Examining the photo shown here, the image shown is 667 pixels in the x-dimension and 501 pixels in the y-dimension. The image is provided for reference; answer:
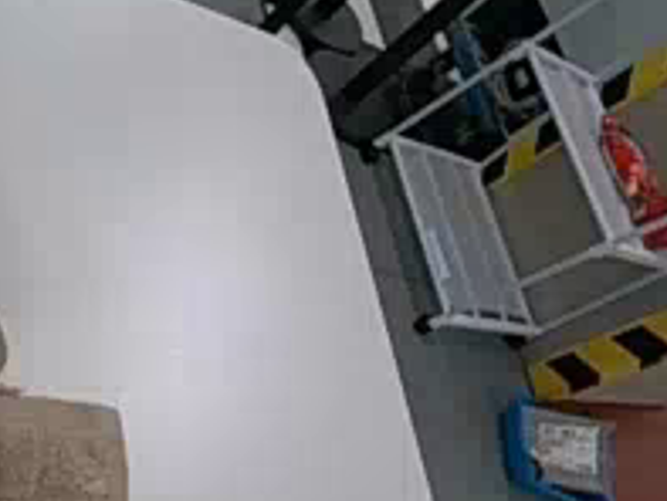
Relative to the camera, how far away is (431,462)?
1663mm

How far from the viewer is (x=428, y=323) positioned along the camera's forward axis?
6.045 feet

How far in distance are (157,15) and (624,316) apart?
1.747 metres

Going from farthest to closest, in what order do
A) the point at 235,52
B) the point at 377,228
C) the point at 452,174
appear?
1. the point at 452,174
2. the point at 377,228
3. the point at 235,52

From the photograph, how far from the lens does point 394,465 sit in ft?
1.271

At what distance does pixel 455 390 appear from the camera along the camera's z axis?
6.065 feet

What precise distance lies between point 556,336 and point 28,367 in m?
1.921

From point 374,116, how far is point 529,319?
0.700 metres

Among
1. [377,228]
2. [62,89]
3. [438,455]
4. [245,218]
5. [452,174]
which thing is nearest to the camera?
[62,89]

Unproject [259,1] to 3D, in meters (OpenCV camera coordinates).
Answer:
(-0.216, -0.692, 2.086)

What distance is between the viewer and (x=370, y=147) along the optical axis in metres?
2.078

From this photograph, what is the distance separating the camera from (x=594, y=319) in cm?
199.5

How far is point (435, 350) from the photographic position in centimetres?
187.0

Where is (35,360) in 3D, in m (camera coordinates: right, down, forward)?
(-0.120, 0.044, 0.279)

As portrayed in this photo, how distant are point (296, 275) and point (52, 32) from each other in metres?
0.180

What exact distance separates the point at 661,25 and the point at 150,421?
2.025 m

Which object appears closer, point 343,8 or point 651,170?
point 651,170

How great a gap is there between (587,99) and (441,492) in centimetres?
100.6

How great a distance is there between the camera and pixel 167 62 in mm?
410

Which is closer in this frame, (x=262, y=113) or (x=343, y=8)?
(x=262, y=113)

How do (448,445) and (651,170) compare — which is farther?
(651,170)

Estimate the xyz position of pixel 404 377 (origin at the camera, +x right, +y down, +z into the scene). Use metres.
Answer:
(0.156, 0.295, 1.735)

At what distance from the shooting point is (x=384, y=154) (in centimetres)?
213.7
